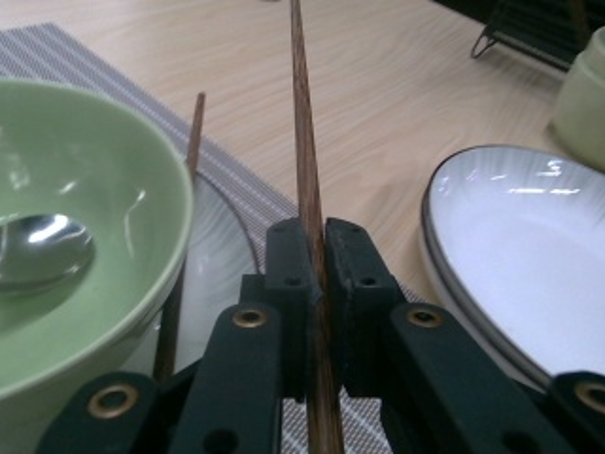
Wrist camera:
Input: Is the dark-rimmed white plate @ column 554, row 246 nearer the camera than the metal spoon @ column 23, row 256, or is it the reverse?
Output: the metal spoon
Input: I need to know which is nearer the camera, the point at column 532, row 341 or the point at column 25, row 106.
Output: the point at column 25, row 106
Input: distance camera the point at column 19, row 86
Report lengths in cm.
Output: 14.5 centimeters
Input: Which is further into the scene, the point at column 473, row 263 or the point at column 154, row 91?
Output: the point at column 154, row 91
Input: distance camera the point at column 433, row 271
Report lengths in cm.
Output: 19.7 centimeters
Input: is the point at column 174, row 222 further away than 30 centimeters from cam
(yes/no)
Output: no
